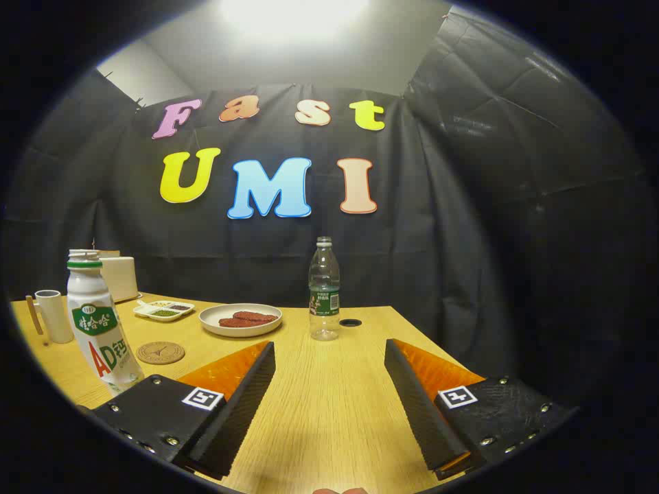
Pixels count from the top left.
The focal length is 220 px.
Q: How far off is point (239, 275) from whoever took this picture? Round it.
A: 33 in.
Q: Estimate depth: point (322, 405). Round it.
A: 7 in.
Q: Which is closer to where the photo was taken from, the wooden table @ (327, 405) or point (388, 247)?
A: The wooden table @ (327, 405).
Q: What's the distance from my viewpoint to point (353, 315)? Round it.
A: 22 in.
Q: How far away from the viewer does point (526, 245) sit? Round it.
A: 16 in.
